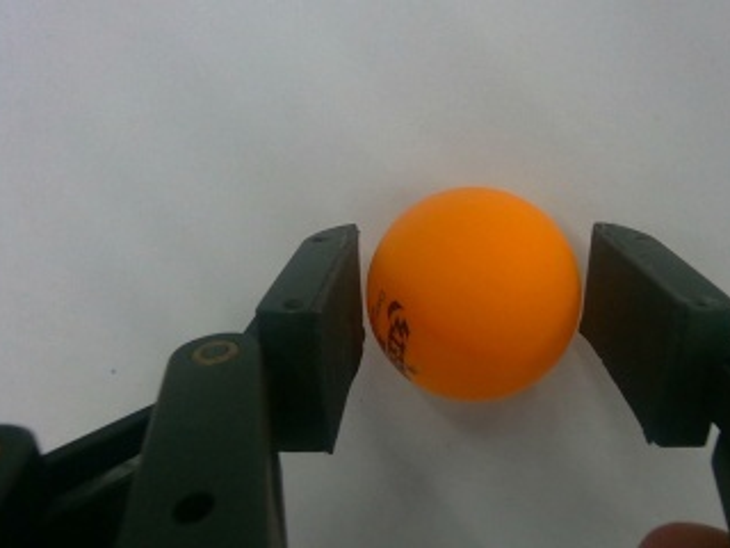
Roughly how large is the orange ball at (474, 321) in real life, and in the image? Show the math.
True size ~ 3.8 cm
Endpoints: (474, 188), (474, 400)
Size in the image = 400 - 188 = 212 px
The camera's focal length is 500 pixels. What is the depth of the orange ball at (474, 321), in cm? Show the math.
Depth = focal length * true size / size in the image = 500 * 3.8 / 212 = 9.0 cm
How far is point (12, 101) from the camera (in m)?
0.121
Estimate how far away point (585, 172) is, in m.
0.115
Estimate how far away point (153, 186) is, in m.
0.120
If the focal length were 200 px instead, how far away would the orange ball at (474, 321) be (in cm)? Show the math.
Depth = focal length * true size / size in the image = 200 * 3.8 / 212 = 3.6 cm
